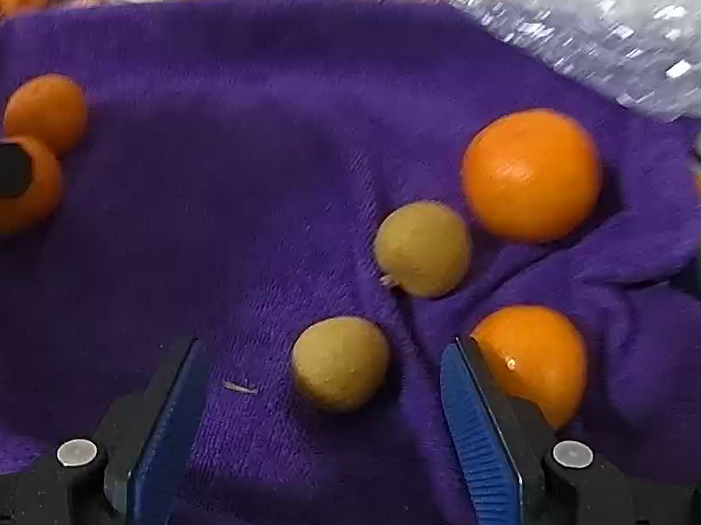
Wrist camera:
Input: width check, the small yellow-green fruit vs 5.2 cm: is it wider
Output: No.
Input: Looking at this photo, what's the depth of the small yellow-green fruit? No need to be exact.
Output: Approximately 13 cm.
